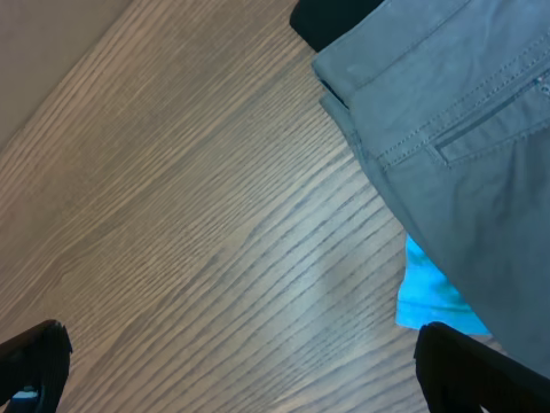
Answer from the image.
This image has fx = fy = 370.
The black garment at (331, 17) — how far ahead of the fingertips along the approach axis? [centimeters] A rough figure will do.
24
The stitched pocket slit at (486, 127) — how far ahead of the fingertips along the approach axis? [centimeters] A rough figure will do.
15
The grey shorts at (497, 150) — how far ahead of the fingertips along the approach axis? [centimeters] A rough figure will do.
14
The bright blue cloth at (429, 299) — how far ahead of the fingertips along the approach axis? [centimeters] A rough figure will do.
13
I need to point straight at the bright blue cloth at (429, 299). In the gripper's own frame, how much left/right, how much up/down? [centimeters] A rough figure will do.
right by 12, then down by 9
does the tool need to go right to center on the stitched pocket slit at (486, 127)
Yes
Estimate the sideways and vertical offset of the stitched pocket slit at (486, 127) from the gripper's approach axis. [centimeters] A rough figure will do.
right by 15, then up by 2
